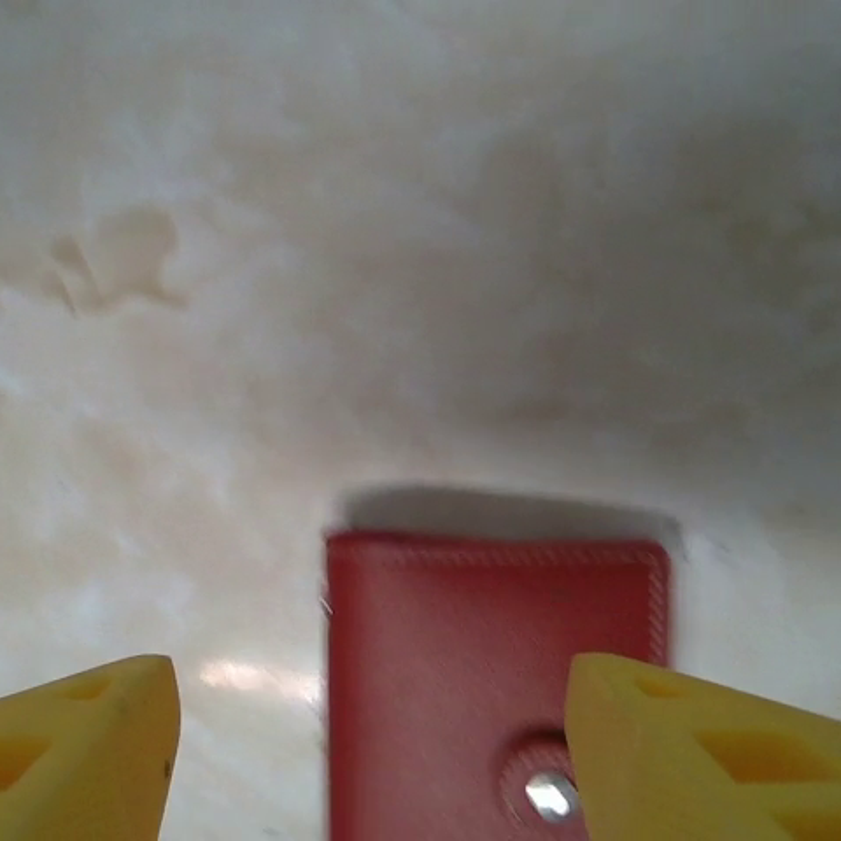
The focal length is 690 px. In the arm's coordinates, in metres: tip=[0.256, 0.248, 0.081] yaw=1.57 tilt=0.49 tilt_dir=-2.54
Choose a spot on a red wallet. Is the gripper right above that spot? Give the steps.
Red wallet: at (456, 635)
Spot straight below the gripper: (451, 575)
Error right in the image ~ 0.001 m
Error up in the image ~ -0.013 m
Image right, in the arm's axes = (cos(yaw), sin(yaw)) = (cos(1.57), sin(1.57)) = (0.001, 1.000)
Image up, in the arm's axes = (-sin(yaw), cos(yaw)) = (-1.000, 0.001)
Move = error right * image right + error up * image up = 0.001 * (0.001, 1.000) + (-0.013) * (-1.000, 0.001) = (0.013, 0.001) m
New position = tip + move = (0.256, 0.248) + (0.013, 0.001) = (0.269, 0.249) m
Distance to move = sqrt(0.013**2 + 0.001**2) = 0.013 m
Lined up (within 0.02 m)? 0.013 < 0.02, so yes
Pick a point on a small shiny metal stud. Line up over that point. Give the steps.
Small shiny metal stud: at (552, 792)
Spot straight below the gripper: (451, 575)
Error right in the image ~ 0.022 m
Error up in the image ~ -0.044 m
Image right, in the arm's axes = (cos(yaw), sin(yaw)) = (cos(1.57), sin(1.57)) = (0.001, 1.000)
Image up, in the arm's axes = (-sin(yaw), cos(yaw)) = (-1.000, 0.001)
Move = error right * image right + error up * image up = 0.022 * (0.001, 1.000) + (-0.044) * (-1.000, 0.001) = (0.044, 0.022) m
New position = tip + move = (0.256, 0.248) + (0.044, 0.022) = (0.300, 0.270) m
Distance to move = sqrt(0.044**2 + 0.022**2) = 0.049 m
Already lined up (within 0.02 m)? 0.049 >= 0.02, so no
